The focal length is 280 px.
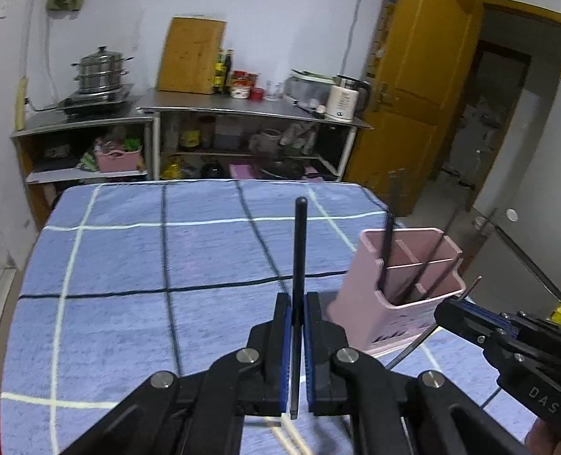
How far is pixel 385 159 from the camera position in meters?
1.699

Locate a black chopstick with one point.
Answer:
(299, 253)

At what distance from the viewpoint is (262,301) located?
37.0 cm

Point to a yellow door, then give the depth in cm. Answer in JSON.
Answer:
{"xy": [417, 77], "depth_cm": 137.7}

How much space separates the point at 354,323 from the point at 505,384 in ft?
0.766

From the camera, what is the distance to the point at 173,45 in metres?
1.180

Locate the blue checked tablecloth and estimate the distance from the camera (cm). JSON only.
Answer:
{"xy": [119, 280], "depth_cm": 34.2}

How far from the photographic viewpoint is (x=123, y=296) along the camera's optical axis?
0.322 meters

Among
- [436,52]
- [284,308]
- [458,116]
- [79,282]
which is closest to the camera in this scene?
[284,308]

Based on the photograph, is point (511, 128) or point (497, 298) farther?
point (511, 128)

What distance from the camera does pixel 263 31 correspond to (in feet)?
4.294

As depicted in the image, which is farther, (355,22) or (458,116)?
(458,116)

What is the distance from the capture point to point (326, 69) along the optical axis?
156.0 centimetres

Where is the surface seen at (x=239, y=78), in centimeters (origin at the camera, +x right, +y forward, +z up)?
(-24.0, 139.5, 83.9)

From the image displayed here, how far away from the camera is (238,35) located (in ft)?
4.209

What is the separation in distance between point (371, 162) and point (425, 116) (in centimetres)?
53.3

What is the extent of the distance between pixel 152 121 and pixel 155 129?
3.9cm

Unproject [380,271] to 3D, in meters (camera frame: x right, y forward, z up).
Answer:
(0.102, 0.269, -0.046)

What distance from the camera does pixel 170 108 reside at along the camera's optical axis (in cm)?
103.2

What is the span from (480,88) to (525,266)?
3.100 metres
